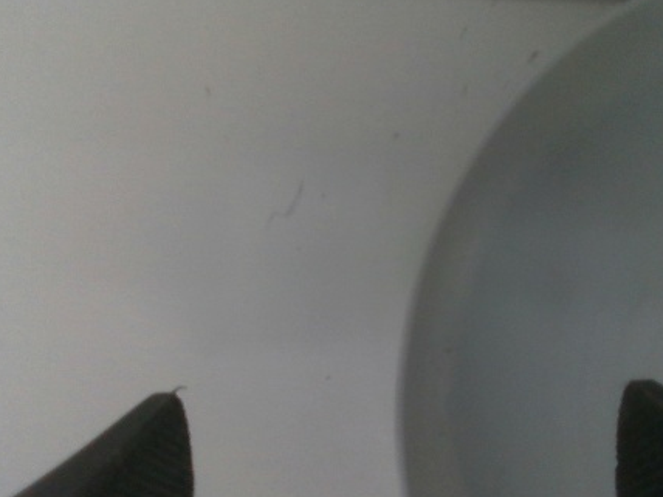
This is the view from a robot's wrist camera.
Query: How far is the point at (377, 233) from where the picture was taken?
Result: 15.5 centimetres
Query: Estimate the extra distance from the camera to the point at (45, 333) compared with the point at (98, 446).
Result: 5.6 centimetres
Query: How far into the scene is the grey bowl near (659, 260), counting from the camera?
Result: 15.5 centimetres
Query: Tell me how far into the scene the point at (583, 243) sits, measured from the camera.
Result: 15.5 centimetres
